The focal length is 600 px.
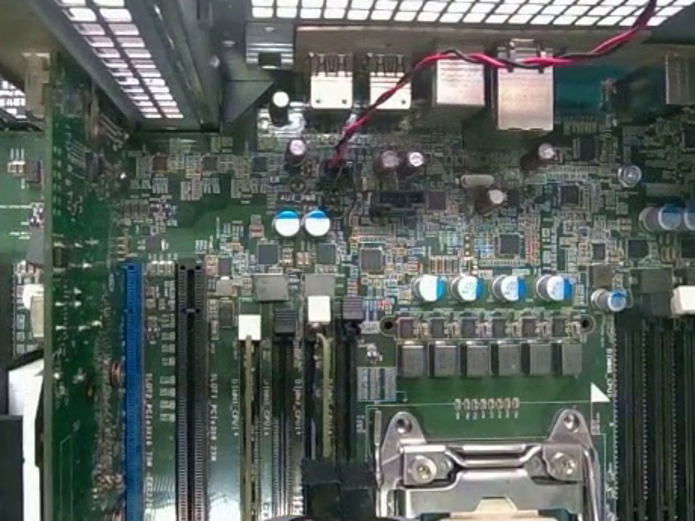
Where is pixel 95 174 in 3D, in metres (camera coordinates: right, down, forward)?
(-0.063, -0.021, 0.144)

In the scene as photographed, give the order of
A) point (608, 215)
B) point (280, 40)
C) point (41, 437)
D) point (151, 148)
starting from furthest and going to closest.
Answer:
point (608, 215) → point (151, 148) → point (280, 40) → point (41, 437)

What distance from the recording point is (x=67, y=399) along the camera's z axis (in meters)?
0.124

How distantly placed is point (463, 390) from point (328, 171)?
0.275 ft

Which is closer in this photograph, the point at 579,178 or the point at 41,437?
the point at 41,437

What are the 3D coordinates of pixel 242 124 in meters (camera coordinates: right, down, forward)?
(-0.034, -0.044, 0.192)

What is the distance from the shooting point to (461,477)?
193 mm

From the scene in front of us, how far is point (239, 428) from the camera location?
18.9cm

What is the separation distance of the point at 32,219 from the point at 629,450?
20.7cm

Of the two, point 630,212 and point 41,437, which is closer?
point 41,437

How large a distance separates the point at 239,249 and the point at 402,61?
7.7 cm

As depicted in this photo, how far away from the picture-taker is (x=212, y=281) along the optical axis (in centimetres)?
19.0

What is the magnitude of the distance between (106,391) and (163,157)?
0.076 m

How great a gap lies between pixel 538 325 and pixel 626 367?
3.1cm

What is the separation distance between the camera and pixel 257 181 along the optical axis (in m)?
0.192

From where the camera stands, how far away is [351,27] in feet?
0.529

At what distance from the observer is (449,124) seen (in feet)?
0.632

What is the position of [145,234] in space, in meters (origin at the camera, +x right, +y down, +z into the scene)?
(-0.065, -0.008, 0.187)

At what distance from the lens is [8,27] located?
4.13 inches

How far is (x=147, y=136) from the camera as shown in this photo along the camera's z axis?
188 millimetres

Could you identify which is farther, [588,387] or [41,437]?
[588,387]

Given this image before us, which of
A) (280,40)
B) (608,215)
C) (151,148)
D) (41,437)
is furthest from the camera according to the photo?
(608,215)

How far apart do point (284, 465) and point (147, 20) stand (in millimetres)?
138
